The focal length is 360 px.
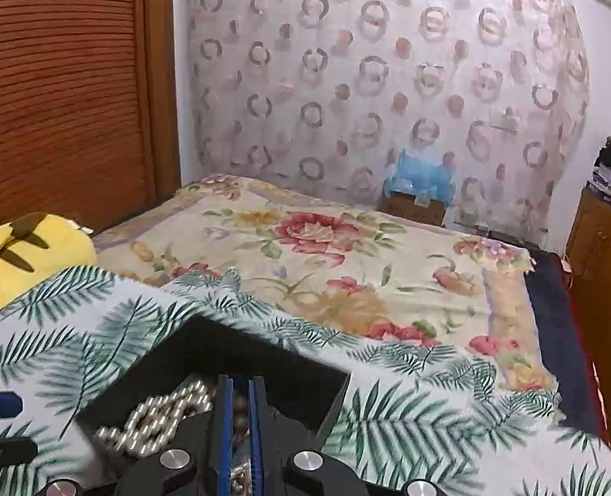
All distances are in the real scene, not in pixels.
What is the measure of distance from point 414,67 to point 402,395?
6.163ft

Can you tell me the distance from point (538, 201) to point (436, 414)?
6.398ft

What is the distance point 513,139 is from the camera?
5.489 feet

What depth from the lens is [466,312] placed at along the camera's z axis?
2.864ft

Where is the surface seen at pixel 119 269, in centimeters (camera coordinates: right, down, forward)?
(-45.4, 4.5, 81.0)

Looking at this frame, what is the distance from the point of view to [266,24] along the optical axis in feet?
5.901

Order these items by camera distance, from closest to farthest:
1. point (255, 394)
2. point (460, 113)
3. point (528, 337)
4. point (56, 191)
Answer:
point (255, 394)
point (528, 337)
point (56, 191)
point (460, 113)

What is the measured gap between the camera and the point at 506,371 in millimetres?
687

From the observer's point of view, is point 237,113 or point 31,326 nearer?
point 31,326

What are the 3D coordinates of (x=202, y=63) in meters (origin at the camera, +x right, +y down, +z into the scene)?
(-0.573, -1.163, 1.986)

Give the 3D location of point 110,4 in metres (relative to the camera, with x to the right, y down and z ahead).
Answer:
(-0.576, -0.840, 0.876)

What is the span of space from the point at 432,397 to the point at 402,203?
5.296 ft

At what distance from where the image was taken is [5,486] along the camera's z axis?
14.8 centimetres

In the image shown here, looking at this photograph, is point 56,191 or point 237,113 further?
point 237,113

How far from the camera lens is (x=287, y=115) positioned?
6.626 feet

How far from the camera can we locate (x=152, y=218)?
3.553 ft

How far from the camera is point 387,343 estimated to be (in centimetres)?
72.7

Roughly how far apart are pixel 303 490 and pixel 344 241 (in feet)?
3.608

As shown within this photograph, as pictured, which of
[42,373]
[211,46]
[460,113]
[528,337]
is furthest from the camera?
[211,46]

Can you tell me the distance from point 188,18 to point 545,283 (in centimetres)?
229.2

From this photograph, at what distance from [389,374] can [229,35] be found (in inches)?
84.72

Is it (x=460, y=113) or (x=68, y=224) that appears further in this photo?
(x=460, y=113)

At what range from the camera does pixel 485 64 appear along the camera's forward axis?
1.578 metres
